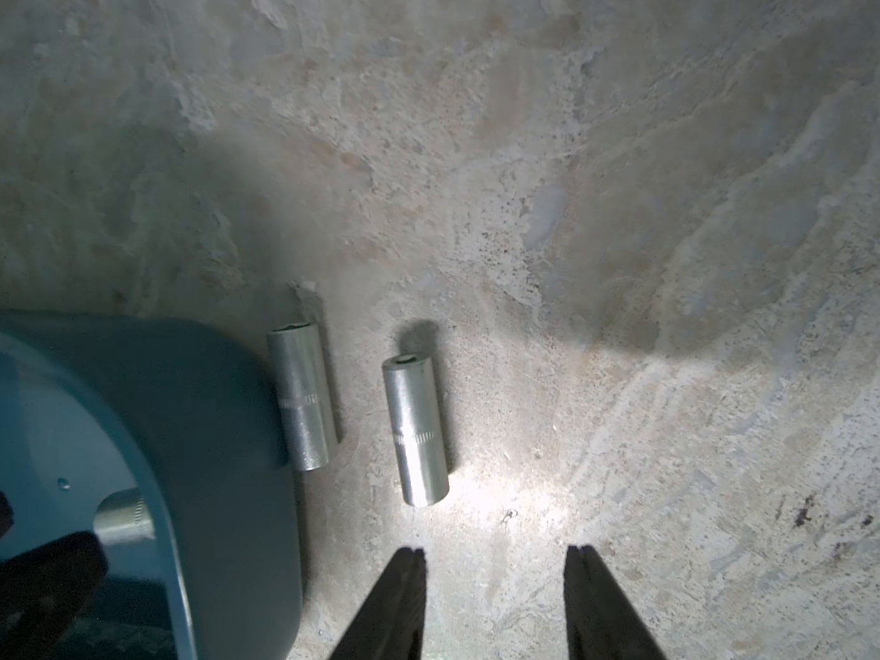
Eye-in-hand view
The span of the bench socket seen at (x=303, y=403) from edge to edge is 16 mm.
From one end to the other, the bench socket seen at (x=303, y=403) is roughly 47 mm.
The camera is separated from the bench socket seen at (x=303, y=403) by 142 mm.
